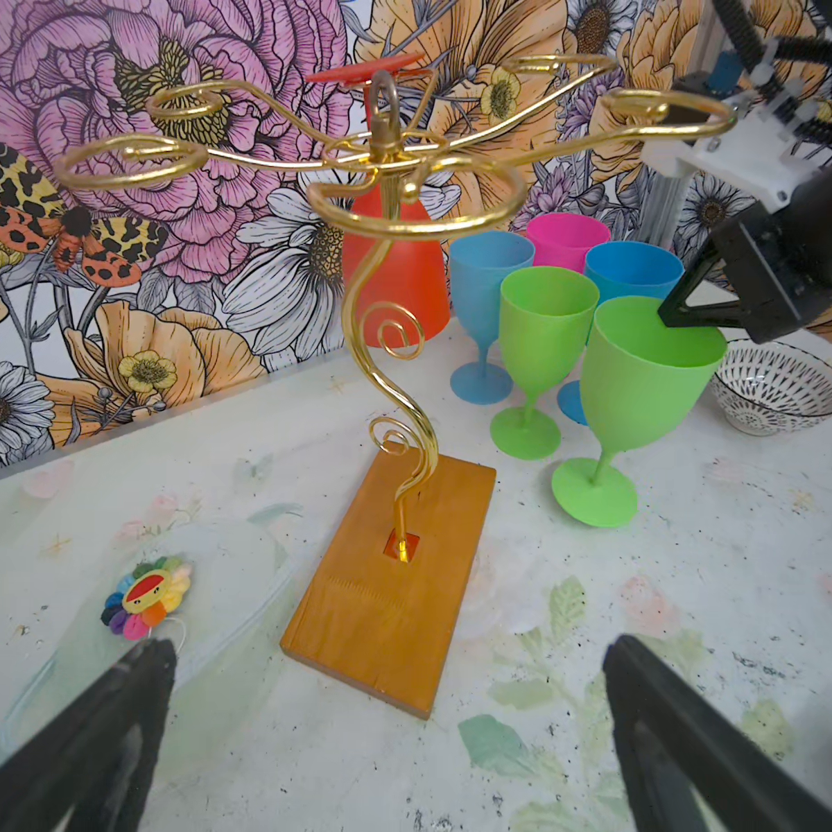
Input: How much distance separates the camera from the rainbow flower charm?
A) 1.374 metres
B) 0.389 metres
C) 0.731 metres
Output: B
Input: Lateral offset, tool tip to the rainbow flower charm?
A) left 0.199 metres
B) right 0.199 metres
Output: A
